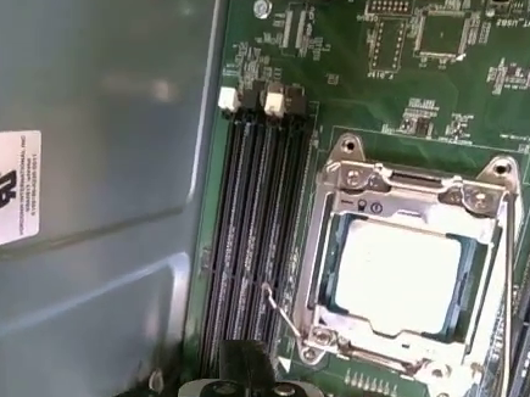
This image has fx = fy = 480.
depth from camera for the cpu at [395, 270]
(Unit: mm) 187 millimetres.
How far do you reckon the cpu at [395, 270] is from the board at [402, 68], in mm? 78 millimetres.
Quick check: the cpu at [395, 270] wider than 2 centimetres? Yes.
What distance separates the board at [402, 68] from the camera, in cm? 18.4 centimetres.
